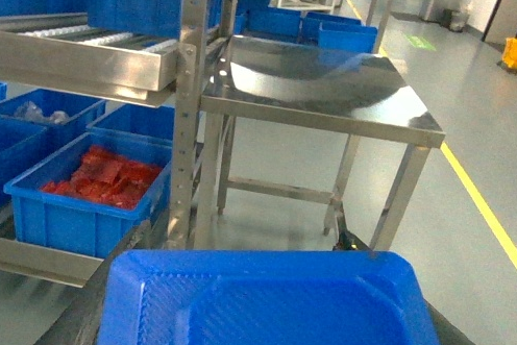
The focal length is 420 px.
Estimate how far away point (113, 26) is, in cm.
126.5
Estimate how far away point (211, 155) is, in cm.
104.1
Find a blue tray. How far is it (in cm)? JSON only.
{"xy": [270, 324], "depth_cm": 6.2}
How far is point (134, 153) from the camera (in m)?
1.455
